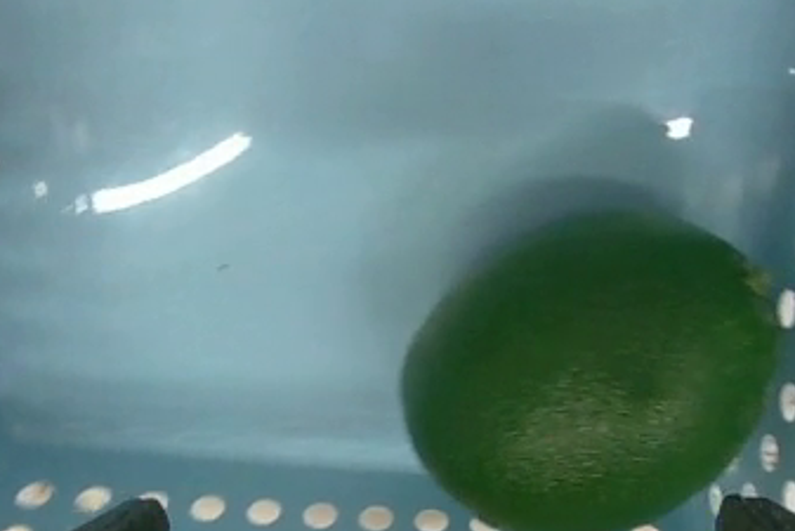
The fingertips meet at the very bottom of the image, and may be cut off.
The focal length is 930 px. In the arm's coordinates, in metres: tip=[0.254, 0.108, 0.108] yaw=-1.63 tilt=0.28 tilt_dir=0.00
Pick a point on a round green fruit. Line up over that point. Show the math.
Round green fruit: pixel (586, 374)
Going straight down, the gripper lands at: (449, 351)
Offset right in the image ≈ 0.027 m
Offset up in the image ≈ 0.001 m
Image right, in the arm's axes = (cos(yaw), sin(yaw)) = (cos(-1.63), sin(-1.63)) = (-0.059, -0.998)
Image up, in the arm's axes = (-sin(yaw), cos(yaw)) = (0.998, -0.059)
Move = offset right · image right + offset up · image up = 0.027 · (-0.059, -0.998) + 0.001 · (0.998, -0.059) = (-0.001, -0.027) m
New position = tip + move = (0.254, 0.108) + (-0.001, -0.027) = (0.253, 0.081) m
Length of the move = √((-0.001)² + (-0.027)²) = 0.027 m
Lined up before the move (within 0.02 m)? 0.027 ≥ 0.02, so no
